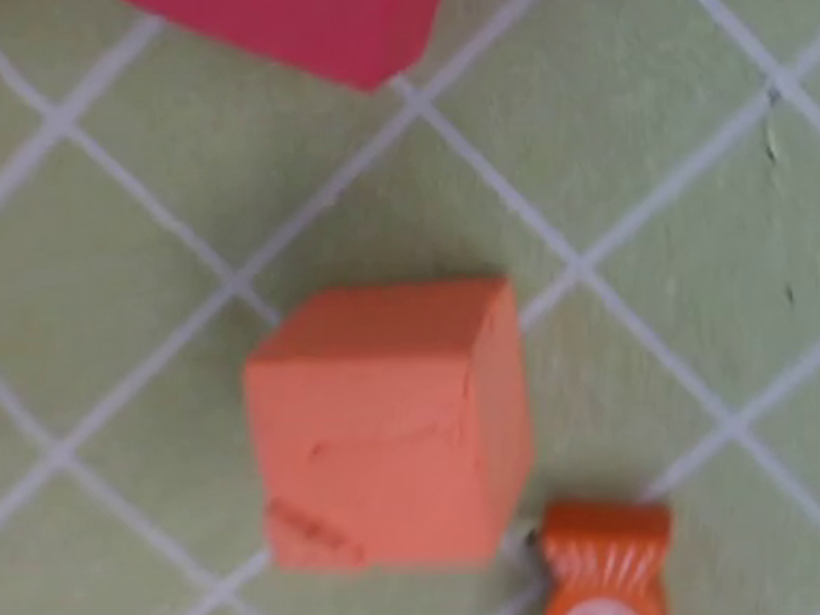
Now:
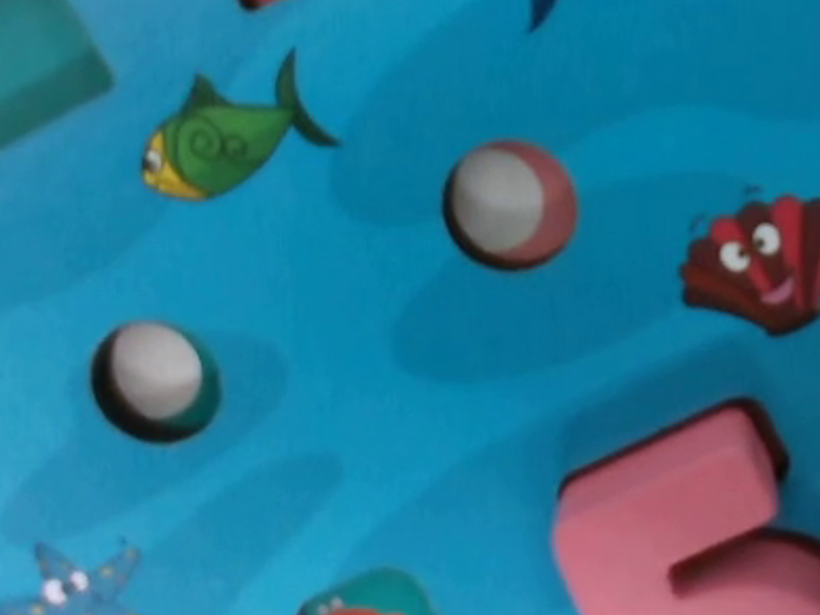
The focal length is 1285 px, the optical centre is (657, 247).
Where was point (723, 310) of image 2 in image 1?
out of view
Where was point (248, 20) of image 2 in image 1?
out of view
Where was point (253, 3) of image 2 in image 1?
out of view
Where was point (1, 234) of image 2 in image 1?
out of view
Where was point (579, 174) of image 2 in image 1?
out of view
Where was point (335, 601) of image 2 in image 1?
out of view
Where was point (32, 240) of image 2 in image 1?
out of view
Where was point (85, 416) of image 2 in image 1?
out of view
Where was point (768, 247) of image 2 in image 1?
out of view
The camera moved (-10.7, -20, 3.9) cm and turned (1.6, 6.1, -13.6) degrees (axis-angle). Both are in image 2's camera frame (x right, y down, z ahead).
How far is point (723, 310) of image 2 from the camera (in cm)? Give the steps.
In image 1: out of view, so can't triangulate
Depth: about 11.6 cm
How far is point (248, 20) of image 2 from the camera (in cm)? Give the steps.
In image 1: out of view, so can't triangulate
Depth: about 11.1 cm
